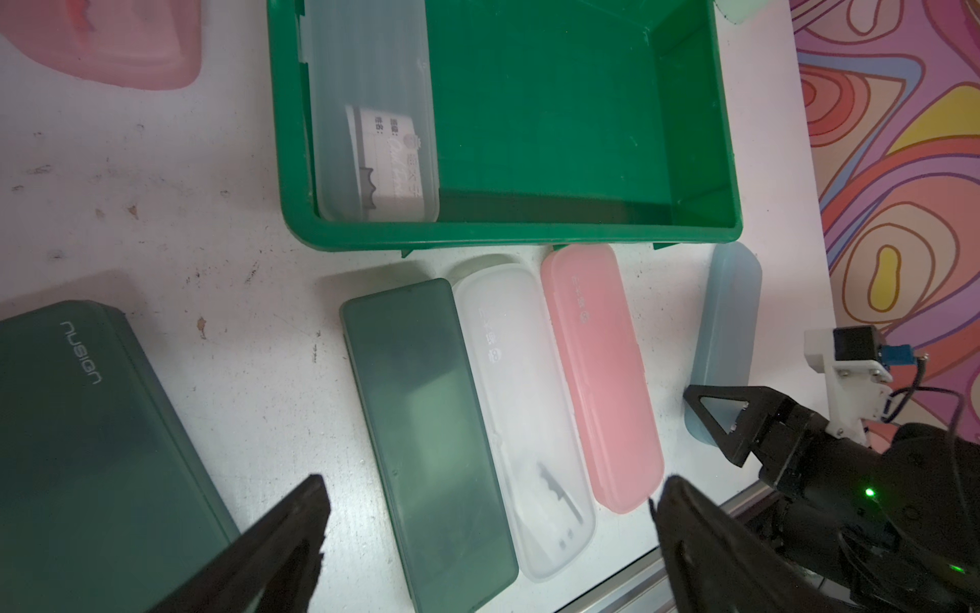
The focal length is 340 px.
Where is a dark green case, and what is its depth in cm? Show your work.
Pixel: (410, 362)
Edge pixels: (378, 463), (486, 436)
Size in the image = √((486 - 378)² + (463 - 436)²) = 111 px
True size ≈ 6.8 cm
Distance = focal length · true size / size in the image = 340 · 6.8 / 111 = 20.8 cm
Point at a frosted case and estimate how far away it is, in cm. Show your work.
Pixel: (522, 392)
Edge pixels: (492, 266), (564, 566)
Size in the image = √((564 - 492)² + (566 - 266)²) = 309 px
True size ≈ 21.5 cm
Distance = focal length · true size / size in the image = 340 · 21.5 / 309 = 23.7 cm
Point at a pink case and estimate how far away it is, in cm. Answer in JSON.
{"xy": [580, 271], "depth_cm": 28.4}
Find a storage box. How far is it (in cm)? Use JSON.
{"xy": [563, 100], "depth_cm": 30.7}
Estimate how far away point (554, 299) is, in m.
0.276
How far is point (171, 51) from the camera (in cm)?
17.2
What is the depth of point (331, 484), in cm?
20.4
